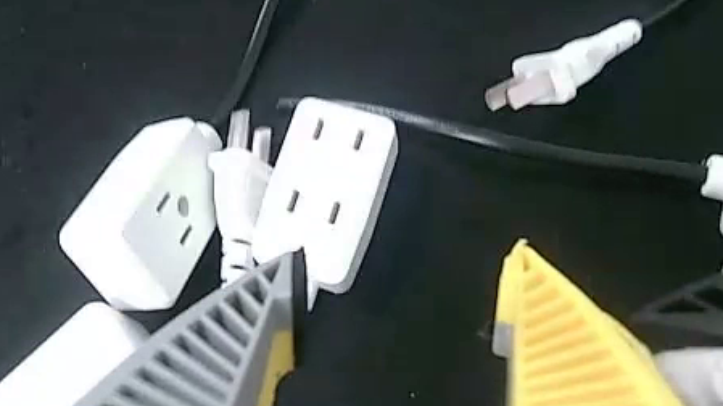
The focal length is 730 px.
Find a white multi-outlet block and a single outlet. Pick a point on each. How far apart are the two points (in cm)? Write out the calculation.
White multi-outlet block: pixel (326, 182), depth ≈ 20.0 cm
Single outlet: pixel (139, 229), depth ≈ 18.3 cm
Gap across the image ≈ 4.8 cm
Depth gap = 20.0 - 18.3 = 1.7 cm
Straight-line distance = sqrt(gap across the image^2 + depth gap^2) = sqrt(4.8^2 + 1.7^2) = 5.1 cm
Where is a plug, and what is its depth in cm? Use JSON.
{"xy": [234, 182], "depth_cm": 20.4}
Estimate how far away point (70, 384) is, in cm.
17.3
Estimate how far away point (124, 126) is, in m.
0.235
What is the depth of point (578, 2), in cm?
24.4
